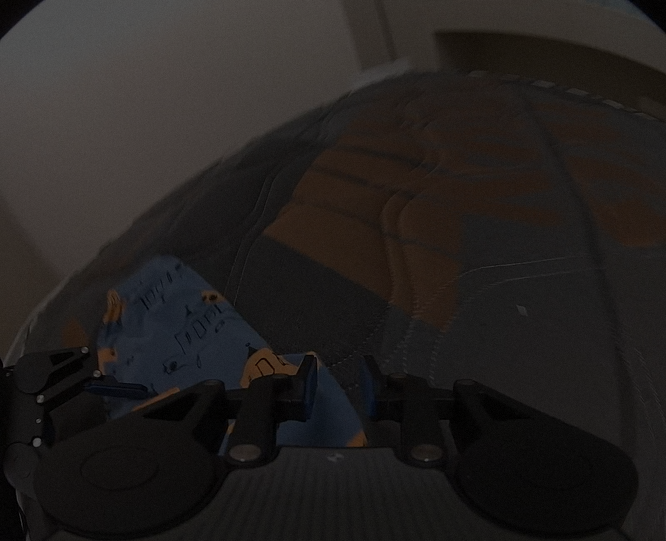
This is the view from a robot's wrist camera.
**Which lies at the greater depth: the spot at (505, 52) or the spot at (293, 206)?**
spot at (505, 52)

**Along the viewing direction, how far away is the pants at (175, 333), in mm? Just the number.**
258

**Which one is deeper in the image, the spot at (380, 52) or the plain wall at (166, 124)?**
spot at (380, 52)

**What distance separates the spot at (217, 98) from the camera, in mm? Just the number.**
1168

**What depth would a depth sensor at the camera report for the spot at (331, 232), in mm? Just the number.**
341

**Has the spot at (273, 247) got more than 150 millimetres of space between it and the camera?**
yes

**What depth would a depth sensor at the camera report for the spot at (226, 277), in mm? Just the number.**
345

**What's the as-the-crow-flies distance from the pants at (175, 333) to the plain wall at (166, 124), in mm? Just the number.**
1317

